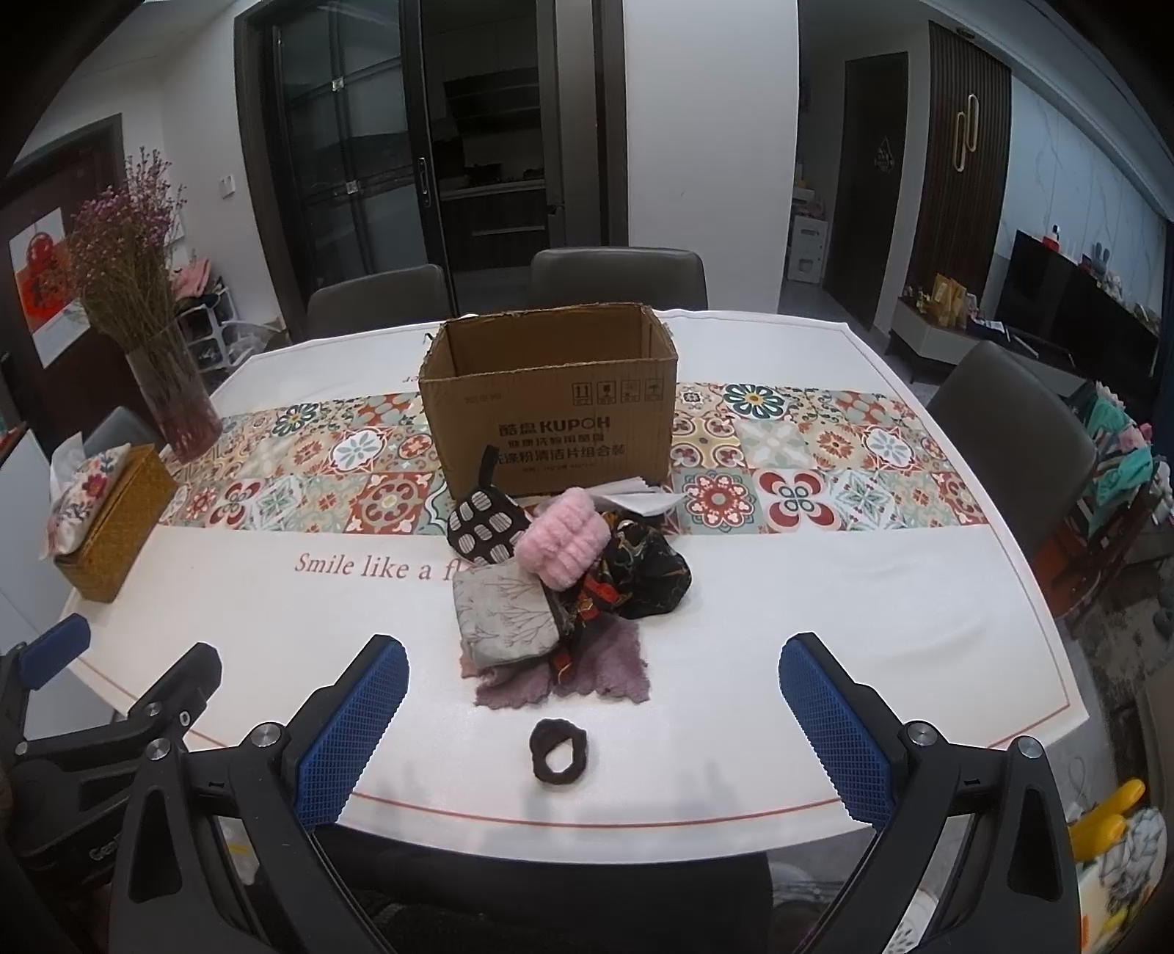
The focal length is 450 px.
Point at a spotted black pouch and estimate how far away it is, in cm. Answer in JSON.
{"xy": [485, 525], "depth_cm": 39.4}
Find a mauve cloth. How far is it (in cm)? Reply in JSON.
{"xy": [588, 679], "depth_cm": 33.4}
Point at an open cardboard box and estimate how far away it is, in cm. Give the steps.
Location: (551, 401)
Edges: (425, 413), (676, 388)
Size in the image = sqrt((676 - 425)^2 + (413 - 388)^2) = 252 px
Actual size ≈ 23.1 cm
Depth = focal length * actual size / size in the image = 450 * 23.1 / 252 = 41.2 cm
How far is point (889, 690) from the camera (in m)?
0.31
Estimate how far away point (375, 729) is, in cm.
8.9
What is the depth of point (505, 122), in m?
2.68
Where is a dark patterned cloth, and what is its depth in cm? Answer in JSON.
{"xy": [646, 573], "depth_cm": 35.8}
